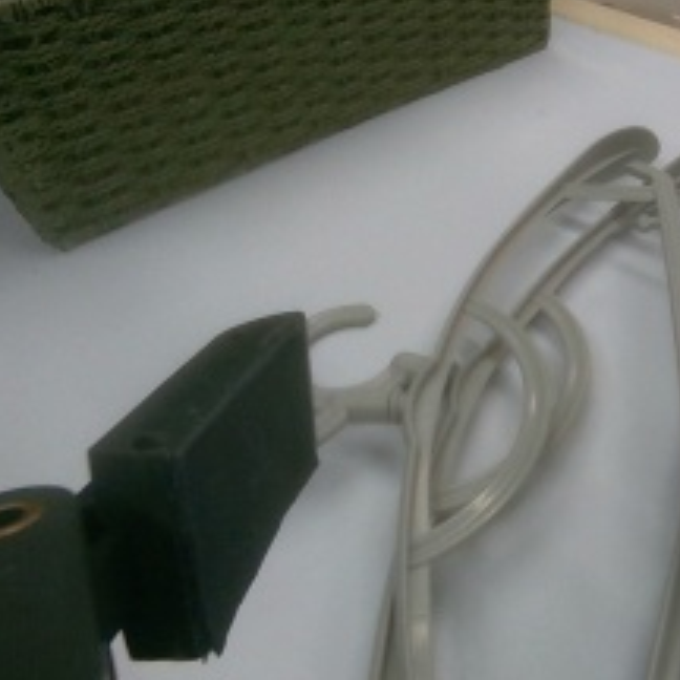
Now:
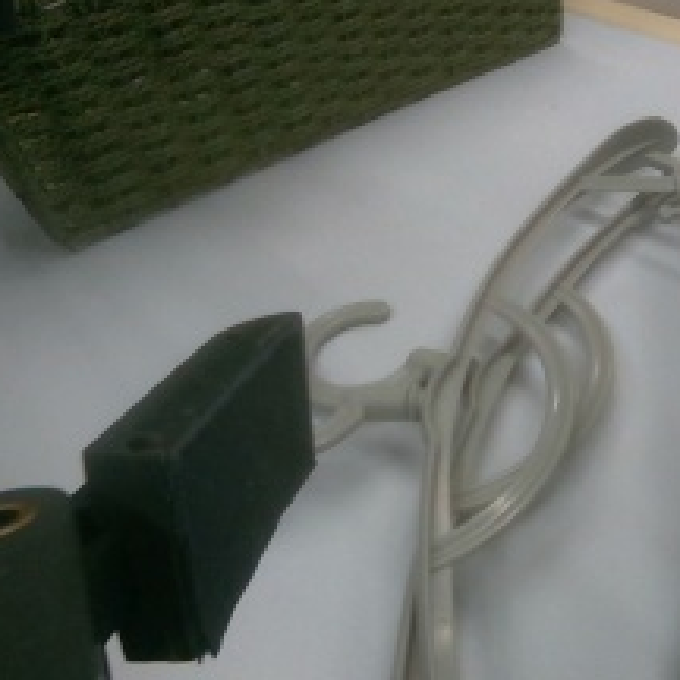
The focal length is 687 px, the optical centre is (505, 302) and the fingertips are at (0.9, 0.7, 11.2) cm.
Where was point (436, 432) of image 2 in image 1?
[416, 435]
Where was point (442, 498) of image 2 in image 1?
[421, 499]
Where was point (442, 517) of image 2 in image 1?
[421, 517]
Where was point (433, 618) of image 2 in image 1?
[410, 615]
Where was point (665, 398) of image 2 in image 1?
[639, 402]
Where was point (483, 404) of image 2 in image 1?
[463, 407]
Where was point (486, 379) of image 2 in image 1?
[466, 383]
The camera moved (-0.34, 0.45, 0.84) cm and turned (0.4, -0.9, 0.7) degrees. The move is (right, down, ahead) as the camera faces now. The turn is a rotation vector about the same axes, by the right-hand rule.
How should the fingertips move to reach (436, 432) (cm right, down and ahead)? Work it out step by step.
Same point in image 1: (416, 435)
Lens distortion: small
Without the rotation = (416, 435) rotated by (-0.4, 0.9, -0.7) degrees = (428, 441)
Disparity in y = 441 − 432 = 9 px, too small to triangulate
Depth by eye ≈ 23.6 cm
Right of the camera = (x − centre x) × depth ÷ focal length = (436 − 505) × 23.6 ÷ 687 = -2.4 cm
Down from the camera = (y − centre y) × depth ÷ focal length = (432 − 302) × 23.6 ÷ 687 = 4.5 cm
Offset = (right, down, depth) − fingertips = (-2.4, 4.5, 23.6) − (0.9, 0.7, 11.2) = (-3.3, 3.8, 12.4) cm
Is that point where the fingertips would close? no
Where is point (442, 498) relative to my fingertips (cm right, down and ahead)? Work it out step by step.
Same point in image 1: (421, 499)
Lens distortion: small
Without the rotation = (421, 499) rotated by (-0.4, 0.9, -0.7) degrees = (434, 505)
Disparity in x = 434 − 442 = -8 px, too small to triangulate
Depth by eye ≈ 22.0 cm
Right of the camera = (x − centre x) × depth ÷ focal length = (442 − 505) × 22.0 ÷ 687 = -2.0 cm
Down from the camera = (y − centre y) × depth ÷ focal length = (498 − 302) × 22.0 ÷ 687 = 6.3 cm
Offset = (right, down, depth) − fingertips = (-2.0, 6.3, 22.0) − (0.9, 0.7, 11.2) = (-2.9, 5.6, 10.8) cm
Is that point where the fingertips would close? no
